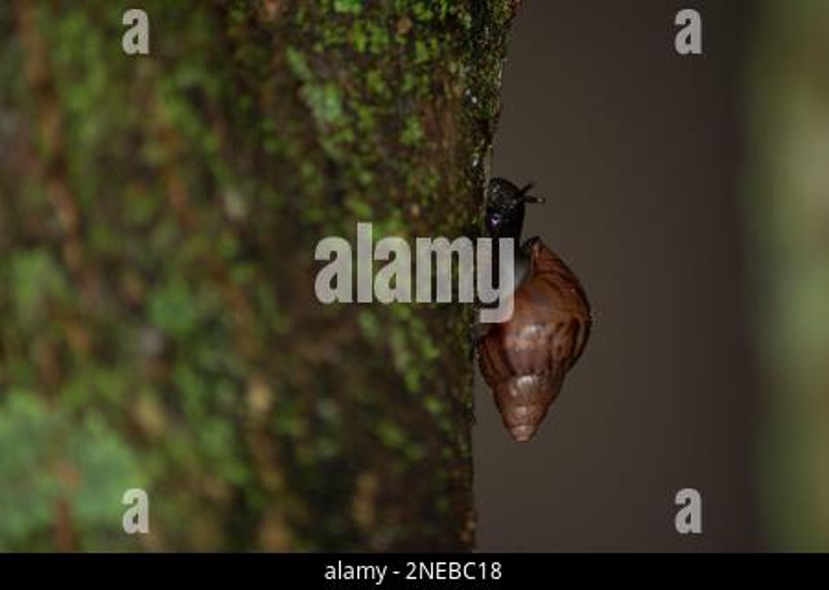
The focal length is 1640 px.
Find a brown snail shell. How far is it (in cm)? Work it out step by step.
Position in the image: (537, 342)
Edges: (513, 437), (557, 257)
Size in pixels = √((557 - 513)² + (437 - 257)²) = 185 px
Real size ≈ 6.0 cm
Distance = focal length × real size / size in pixels = 1640 × 6.0 / 185 = 53.2 cm
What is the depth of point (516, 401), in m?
0.534
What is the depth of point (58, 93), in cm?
42.8
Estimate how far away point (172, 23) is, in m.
0.436
